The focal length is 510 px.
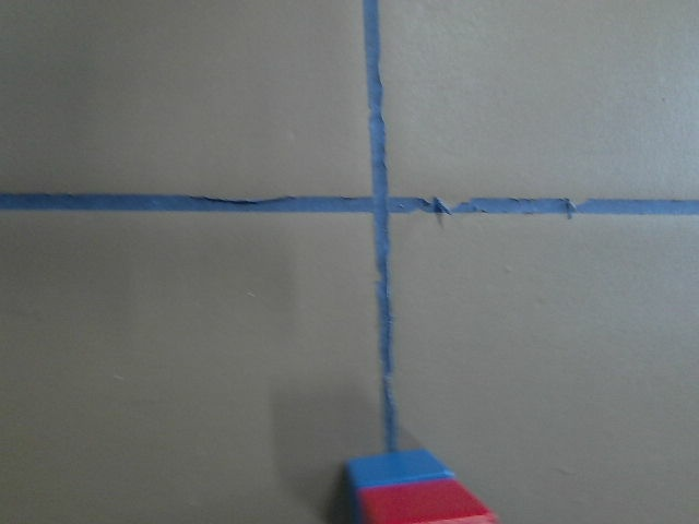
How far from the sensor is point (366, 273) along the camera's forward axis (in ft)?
1.027

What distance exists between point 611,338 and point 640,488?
95mm

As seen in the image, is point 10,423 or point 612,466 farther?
point 612,466

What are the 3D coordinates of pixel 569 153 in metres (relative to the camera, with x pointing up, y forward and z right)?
(0.074, 0.338, 0.146)

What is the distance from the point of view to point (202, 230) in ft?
0.999

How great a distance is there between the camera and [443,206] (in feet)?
1.057

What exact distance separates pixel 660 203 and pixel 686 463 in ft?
0.557

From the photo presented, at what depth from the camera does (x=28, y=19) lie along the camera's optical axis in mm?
306

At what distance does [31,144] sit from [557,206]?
32.7 cm

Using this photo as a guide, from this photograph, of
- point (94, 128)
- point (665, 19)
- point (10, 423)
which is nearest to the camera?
point (10, 423)

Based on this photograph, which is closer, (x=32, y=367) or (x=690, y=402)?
(x=32, y=367)

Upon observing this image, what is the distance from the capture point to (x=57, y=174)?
29.8cm

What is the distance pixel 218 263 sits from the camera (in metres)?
0.304

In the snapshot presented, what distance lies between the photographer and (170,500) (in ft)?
0.937

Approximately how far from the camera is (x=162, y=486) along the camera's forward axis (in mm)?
286

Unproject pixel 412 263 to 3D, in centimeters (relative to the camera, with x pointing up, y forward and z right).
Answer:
(0.1, 31.7, 3.9)

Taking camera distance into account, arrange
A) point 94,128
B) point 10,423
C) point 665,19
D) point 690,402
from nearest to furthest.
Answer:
point 10,423 < point 94,128 < point 690,402 < point 665,19

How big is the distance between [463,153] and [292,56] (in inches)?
4.96

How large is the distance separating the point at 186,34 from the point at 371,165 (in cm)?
14.2

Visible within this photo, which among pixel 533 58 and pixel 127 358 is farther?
pixel 533 58

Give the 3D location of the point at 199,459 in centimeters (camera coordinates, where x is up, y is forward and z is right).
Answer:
(-11.1, 29.0, -8.6)

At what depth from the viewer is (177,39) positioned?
31.6 cm

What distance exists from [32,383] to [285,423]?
144mm
